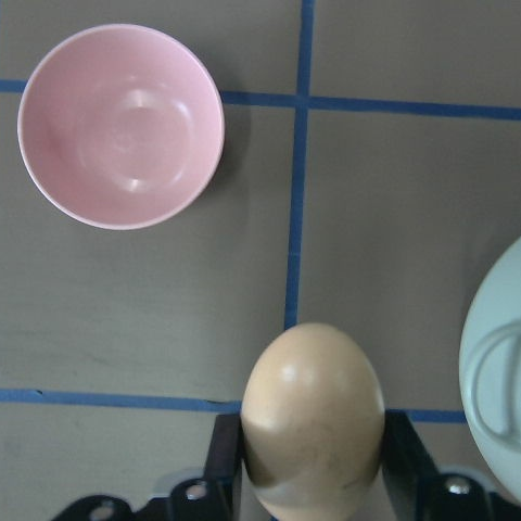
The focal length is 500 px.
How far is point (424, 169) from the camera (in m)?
0.38
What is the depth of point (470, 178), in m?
0.38
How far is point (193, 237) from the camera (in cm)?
38.3
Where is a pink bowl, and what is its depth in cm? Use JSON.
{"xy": [122, 122], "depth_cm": 37.3}
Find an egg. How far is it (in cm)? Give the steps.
Position in the image: (313, 404)
Opposite edges: (241, 422), (383, 422)
Apparent size = 383 − 241 = 142 px
Real size ≈ 4.1 cm
Distance = focal length × real size / apparent size = 500 × 4.1 / 142 = 14.4 cm
